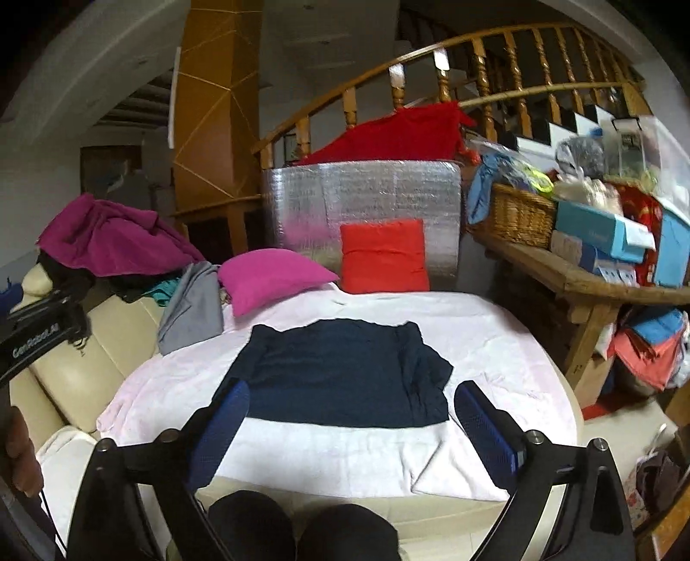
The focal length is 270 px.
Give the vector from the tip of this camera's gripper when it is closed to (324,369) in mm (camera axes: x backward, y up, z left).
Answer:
(-468, -129, 54)

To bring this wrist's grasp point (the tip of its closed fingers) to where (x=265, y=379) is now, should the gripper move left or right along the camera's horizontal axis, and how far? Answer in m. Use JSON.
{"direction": "left", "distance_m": 0.190}

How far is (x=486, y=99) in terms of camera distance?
90.3 cm

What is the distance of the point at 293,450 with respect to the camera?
42.5 centimetres

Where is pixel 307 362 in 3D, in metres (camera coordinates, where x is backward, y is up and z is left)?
(-0.614, -0.154, 0.096)

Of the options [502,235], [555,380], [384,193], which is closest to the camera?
[555,380]

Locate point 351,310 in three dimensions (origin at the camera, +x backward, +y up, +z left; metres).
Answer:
(-0.941, -0.046, -0.013)

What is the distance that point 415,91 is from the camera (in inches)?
78.95

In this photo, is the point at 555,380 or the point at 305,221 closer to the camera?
the point at 555,380

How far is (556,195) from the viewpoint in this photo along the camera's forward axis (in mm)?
628

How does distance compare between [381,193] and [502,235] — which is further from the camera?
[381,193]

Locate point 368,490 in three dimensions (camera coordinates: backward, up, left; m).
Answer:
(-0.347, -0.312, -0.034)

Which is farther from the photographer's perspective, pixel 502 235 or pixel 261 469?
pixel 502 235

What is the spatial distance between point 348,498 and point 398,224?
1118mm

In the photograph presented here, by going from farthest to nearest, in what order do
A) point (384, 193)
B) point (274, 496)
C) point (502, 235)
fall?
point (384, 193) → point (502, 235) → point (274, 496)

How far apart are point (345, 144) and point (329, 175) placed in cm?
17.9

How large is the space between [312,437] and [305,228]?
1044 mm

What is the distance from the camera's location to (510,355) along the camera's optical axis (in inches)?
25.04

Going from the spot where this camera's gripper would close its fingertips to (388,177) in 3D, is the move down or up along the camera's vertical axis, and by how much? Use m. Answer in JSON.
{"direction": "up", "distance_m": 0.588}

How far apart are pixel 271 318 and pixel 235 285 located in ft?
0.56

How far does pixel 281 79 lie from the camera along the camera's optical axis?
2.40 m

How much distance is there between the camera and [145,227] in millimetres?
735

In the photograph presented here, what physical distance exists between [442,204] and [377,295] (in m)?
0.54

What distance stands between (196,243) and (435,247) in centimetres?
118.6

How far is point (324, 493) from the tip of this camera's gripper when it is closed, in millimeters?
347

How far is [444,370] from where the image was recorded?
0.56 metres

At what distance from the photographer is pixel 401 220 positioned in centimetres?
119.9
